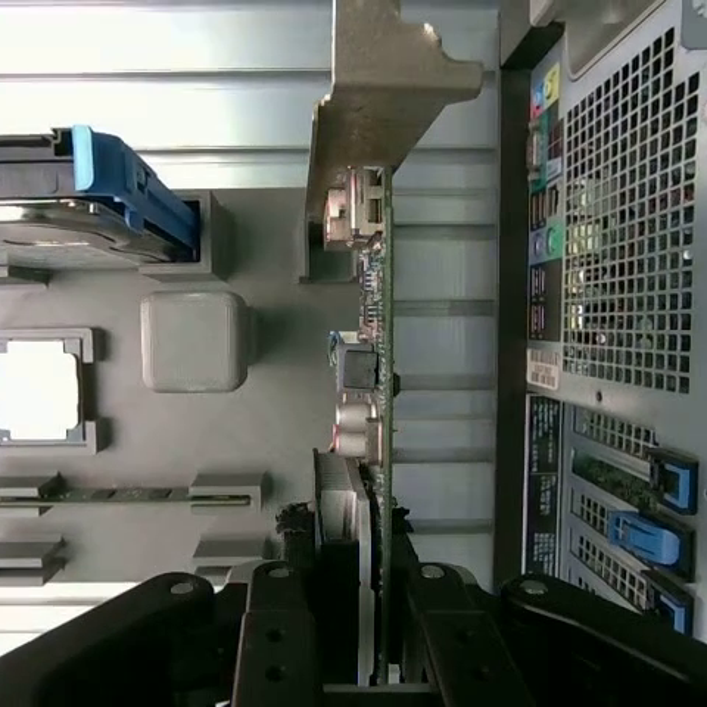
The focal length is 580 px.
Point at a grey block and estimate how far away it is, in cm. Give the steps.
Pixel: (196, 338)
Edge pixels: (142, 339), (245, 339)
Span in the image = 245 − 142 = 103 px
Actual span ≈ 2.9 cm
Depth = focal length × actual span / span in the image = 580 × 2.9 / 103 = 16.3 cm
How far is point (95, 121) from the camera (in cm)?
30.4
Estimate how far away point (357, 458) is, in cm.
14.9
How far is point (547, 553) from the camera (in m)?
0.30
